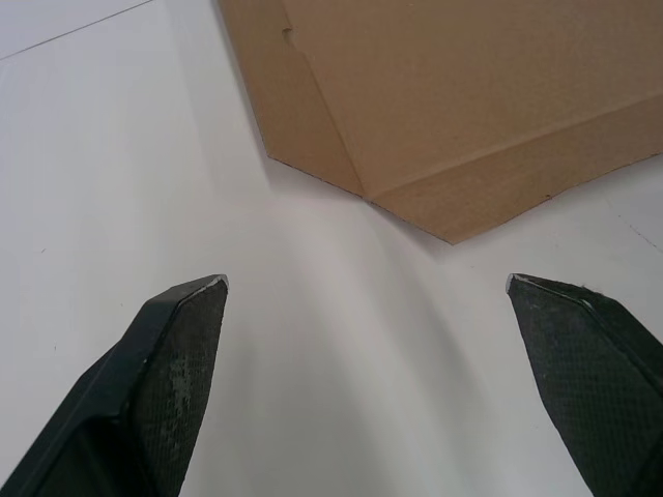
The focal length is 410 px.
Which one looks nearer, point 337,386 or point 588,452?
point 588,452

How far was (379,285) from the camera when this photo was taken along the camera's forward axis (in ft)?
0.535

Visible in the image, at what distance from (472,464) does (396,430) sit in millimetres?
26

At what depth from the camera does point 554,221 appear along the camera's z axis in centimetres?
16.8

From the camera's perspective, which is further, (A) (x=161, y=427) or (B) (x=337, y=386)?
(B) (x=337, y=386)

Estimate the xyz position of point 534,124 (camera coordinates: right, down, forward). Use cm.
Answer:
(9.2, -5.8, 18.7)

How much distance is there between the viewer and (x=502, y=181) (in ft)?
0.569

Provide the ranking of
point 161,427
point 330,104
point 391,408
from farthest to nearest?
point 330,104
point 391,408
point 161,427

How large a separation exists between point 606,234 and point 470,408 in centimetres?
9.1

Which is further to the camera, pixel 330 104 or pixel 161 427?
pixel 330 104

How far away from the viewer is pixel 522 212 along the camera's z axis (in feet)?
0.539

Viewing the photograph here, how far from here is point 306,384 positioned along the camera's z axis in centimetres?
14.9

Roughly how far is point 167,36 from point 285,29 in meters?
0.074

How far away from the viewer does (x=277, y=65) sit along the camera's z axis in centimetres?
20.6

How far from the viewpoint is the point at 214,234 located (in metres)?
0.181

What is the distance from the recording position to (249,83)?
7.59 inches

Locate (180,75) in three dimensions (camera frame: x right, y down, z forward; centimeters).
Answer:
(-8.5, -9.7, 22.5)

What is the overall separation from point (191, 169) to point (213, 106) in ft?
0.133

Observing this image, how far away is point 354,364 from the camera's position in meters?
0.151

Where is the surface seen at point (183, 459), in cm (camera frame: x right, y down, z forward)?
(-2.6, 3.7, 7.1)

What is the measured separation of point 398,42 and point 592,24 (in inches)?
3.89

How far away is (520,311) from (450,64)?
0.157 metres

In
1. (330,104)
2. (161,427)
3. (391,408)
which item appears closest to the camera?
(161,427)
